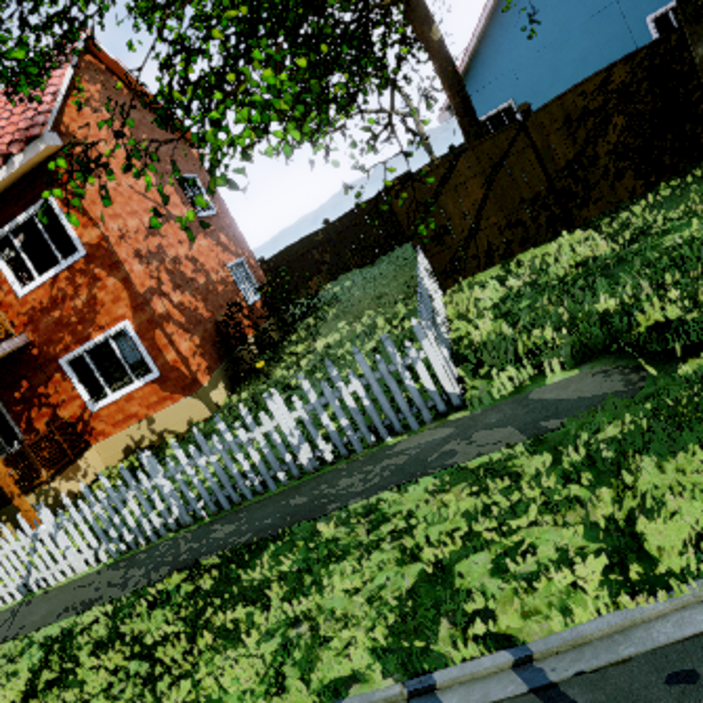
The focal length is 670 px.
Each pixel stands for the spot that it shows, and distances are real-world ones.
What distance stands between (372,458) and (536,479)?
8.19 feet

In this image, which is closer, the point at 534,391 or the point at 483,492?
the point at 483,492

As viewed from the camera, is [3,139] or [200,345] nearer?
[3,139]

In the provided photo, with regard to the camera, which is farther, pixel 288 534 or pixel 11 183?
pixel 11 183

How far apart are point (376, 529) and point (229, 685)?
6.50 feet

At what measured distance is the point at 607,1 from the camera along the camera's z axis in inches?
902

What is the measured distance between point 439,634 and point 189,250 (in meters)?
14.9

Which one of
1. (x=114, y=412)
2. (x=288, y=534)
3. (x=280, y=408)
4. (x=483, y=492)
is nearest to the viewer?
(x=483, y=492)

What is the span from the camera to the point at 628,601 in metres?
4.13

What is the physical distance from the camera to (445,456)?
23.5 feet

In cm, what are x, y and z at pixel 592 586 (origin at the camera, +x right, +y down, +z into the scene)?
(148, 149, 445)

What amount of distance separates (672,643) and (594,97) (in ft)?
39.7

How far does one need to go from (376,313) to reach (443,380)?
7849mm

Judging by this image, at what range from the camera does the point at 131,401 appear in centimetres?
1442

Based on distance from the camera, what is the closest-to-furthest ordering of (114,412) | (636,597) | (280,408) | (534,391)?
(636,597)
(534,391)
(280,408)
(114,412)

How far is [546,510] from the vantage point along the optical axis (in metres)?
5.37

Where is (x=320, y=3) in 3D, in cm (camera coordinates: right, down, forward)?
(-40, -365, 745)

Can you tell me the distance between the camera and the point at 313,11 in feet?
23.4

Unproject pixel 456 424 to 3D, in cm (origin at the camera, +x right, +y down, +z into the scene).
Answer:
(113, 86, 788)

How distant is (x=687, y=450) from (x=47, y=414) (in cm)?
1334

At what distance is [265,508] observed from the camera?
8.17 metres

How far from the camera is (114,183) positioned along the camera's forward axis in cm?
1530

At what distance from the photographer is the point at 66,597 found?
8.62 meters
